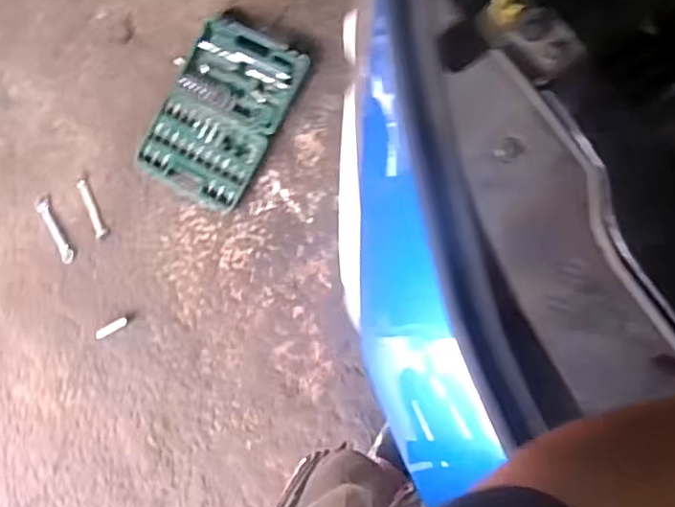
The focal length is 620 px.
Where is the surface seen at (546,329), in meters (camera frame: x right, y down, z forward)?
(0.154, 0.056, 0.474)

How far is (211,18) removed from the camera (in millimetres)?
1417

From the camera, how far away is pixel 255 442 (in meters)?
1.327

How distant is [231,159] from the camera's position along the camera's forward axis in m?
1.371

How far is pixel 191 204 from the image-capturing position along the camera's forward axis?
137.3 centimetres

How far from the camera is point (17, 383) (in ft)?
4.646

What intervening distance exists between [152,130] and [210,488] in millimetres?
815

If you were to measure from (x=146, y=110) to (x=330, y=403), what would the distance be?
0.786 meters

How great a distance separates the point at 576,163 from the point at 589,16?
265mm

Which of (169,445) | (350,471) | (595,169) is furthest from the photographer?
(169,445)

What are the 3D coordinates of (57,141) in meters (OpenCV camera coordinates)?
(-0.669, -0.268, 1.442)

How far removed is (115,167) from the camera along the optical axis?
1.425 m

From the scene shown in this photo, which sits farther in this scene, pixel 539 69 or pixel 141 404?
pixel 141 404

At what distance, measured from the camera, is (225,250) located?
53.88 inches

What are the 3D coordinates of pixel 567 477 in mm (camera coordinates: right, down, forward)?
(111, 109, 310)

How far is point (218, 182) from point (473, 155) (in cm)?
95.3

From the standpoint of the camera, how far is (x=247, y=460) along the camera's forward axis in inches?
52.06

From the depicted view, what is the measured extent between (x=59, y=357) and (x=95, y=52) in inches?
28.65

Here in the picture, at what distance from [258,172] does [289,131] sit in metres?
0.113

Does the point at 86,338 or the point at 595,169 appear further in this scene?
the point at 86,338

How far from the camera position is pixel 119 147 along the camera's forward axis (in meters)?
1.422

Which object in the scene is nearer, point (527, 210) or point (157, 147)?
point (527, 210)

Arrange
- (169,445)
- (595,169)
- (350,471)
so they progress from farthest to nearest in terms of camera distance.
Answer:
(169,445) → (350,471) → (595,169)
